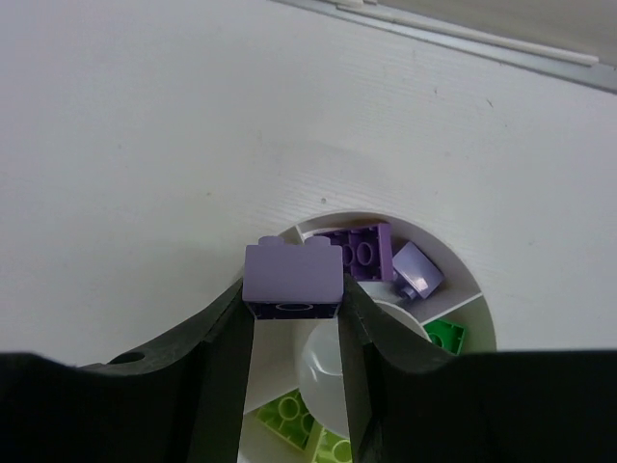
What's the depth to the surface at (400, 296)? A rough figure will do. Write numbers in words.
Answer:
twenty-four centimetres
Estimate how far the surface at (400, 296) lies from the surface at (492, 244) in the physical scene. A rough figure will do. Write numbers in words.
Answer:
ten centimetres
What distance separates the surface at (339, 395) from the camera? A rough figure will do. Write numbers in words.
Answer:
seventeen centimetres
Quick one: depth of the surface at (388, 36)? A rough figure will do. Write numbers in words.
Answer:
thirty centimetres
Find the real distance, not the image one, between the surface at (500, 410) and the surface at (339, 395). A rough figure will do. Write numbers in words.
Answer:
fifteen centimetres
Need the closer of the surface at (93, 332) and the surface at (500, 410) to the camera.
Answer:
the surface at (500, 410)
